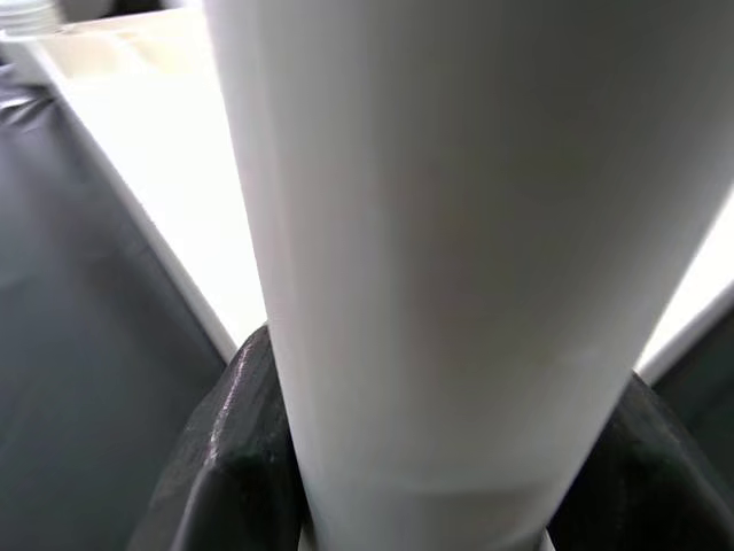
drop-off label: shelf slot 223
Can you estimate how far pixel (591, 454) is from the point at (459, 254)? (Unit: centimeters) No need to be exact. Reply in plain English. The point at (459, 254) and pixel (591, 454) sit about 3 centimetres from each other.
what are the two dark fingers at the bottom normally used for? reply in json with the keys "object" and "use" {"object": "gripper fingers", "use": "grasping and holding things"}
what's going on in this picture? a smooth, pale, tapered object fills the middle of the view between two dark gripper fingers, with a bright white surface and dark grey sheeting behind it.
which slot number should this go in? it should go in slot 223.
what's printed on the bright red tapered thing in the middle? it's white, not red, and looks plain
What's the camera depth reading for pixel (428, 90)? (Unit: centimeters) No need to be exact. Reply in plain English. In this image, the depth of pixel (428, 90) is roughly 4 centimetres.
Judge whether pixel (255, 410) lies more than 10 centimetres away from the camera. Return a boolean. false
